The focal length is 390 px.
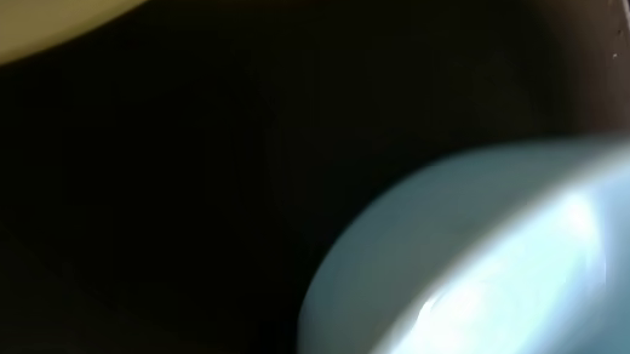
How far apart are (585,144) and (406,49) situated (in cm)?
6.1

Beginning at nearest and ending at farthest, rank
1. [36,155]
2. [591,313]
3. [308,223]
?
[36,155]
[308,223]
[591,313]

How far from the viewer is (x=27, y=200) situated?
71 millimetres

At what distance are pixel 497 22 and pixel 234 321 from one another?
91 millimetres

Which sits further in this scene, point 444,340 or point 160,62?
point 444,340

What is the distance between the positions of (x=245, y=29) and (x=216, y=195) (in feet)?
0.109

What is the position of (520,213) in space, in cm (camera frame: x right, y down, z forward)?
(5.5, 1.0, 10.7)

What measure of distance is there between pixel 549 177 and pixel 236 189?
8.3 centimetres

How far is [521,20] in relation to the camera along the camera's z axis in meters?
0.093

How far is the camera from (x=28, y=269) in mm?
74

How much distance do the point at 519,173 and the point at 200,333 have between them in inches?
3.51

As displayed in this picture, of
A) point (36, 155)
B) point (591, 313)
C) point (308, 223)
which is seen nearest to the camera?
point (36, 155)

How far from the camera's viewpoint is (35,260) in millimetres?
74

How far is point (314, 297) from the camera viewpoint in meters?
0.095

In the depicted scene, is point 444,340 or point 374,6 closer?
point 374,6

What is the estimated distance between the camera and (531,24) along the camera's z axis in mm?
94

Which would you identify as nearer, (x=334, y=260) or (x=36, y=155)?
(x=36, y=155)

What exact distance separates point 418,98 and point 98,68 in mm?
65

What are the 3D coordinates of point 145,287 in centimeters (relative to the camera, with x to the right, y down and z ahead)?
(-3.6, 2.4, 8.2)

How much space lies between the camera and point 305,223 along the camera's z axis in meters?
0.089

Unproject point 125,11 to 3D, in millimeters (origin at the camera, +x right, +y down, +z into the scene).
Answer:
(-33, -29, 68)

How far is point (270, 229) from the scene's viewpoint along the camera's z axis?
0.087m

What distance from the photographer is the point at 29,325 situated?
76mm
